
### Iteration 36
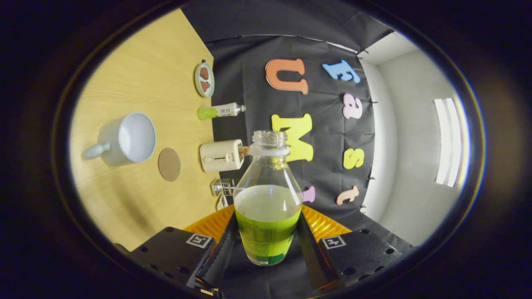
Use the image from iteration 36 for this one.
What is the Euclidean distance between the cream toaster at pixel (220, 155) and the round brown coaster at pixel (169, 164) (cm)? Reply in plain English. Roughly 21.2 centimetres in a straight line.

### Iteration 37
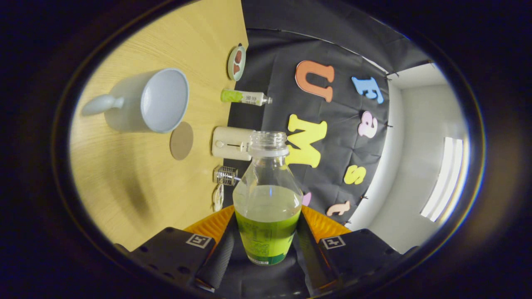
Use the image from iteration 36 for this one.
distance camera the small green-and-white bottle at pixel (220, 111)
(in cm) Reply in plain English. Looks like 48.9 centimetres.
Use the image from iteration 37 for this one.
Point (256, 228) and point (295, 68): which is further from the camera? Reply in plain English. The more distant is point (295, 68).
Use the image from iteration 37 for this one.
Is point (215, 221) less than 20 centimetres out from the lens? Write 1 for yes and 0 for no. 1
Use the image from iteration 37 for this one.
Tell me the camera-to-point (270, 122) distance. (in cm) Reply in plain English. Its depth is about 74.5 centimetres.
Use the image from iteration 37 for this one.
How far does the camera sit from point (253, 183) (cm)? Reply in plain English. I'd estimate 9.5 centimetres.
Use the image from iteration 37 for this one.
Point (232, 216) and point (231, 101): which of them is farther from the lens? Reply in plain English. It would be point (231, 101).
